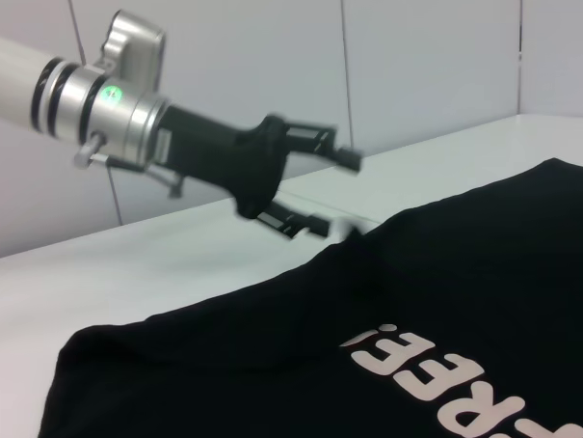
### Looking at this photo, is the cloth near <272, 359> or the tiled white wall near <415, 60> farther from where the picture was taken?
the tiled white wall

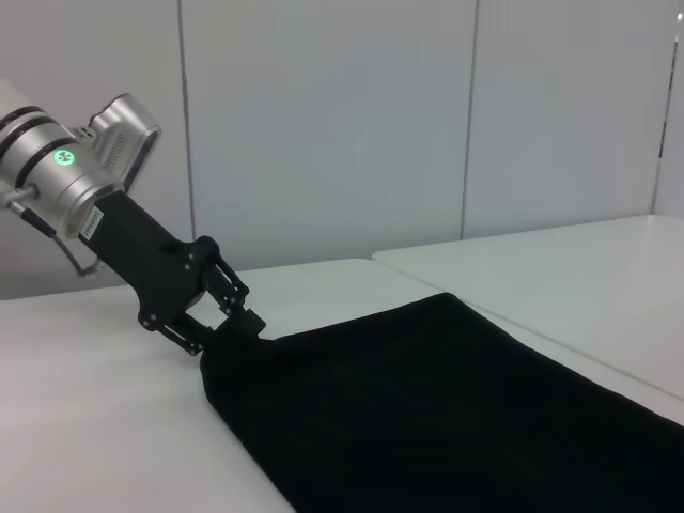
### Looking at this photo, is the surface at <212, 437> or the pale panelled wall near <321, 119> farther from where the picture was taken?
the pale panelled wall near <321, 119>

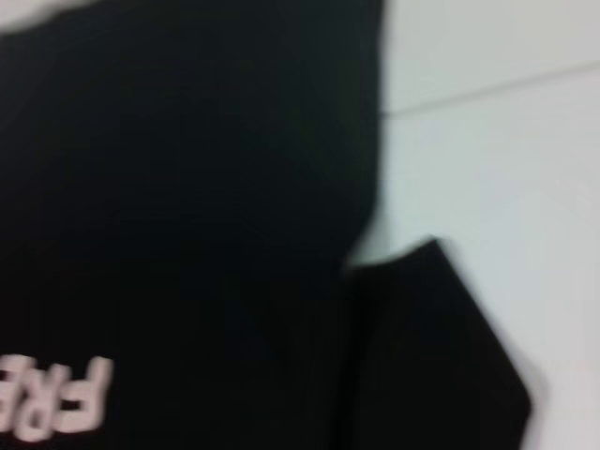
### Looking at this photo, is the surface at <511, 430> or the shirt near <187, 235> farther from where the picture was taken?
the shirt near <187, 235>

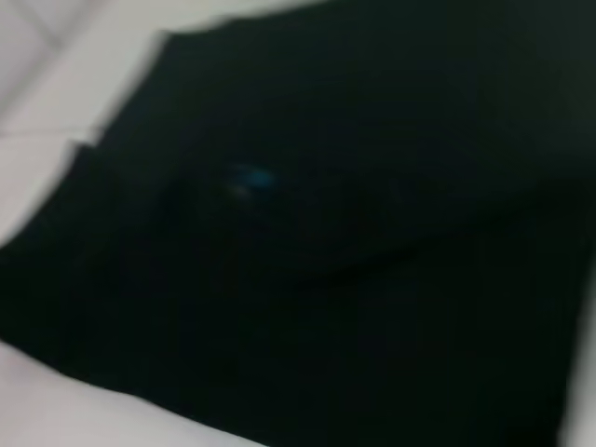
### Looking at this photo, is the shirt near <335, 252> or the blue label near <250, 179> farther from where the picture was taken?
the blue label

